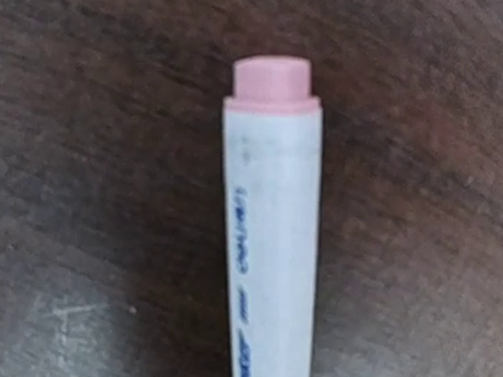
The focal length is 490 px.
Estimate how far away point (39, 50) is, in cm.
6.3
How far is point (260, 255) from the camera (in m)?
0.070
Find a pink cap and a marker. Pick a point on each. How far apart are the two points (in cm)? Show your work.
Pink cap: at (270, 83), depth ≈ 6.4 cm
Marker: at (273, 119), depth ≈ 6.3 cm
Difference across the image ≈ 0.5 cm
Depth difference = 6.4 - 6.3 = 0.1 cm
Straight-line distance = sqrt(difference across the image^2 + depth difference^2) = sqrt(0.5^2 + 0.1^2) = 0.5 cm
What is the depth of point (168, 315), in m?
0.080
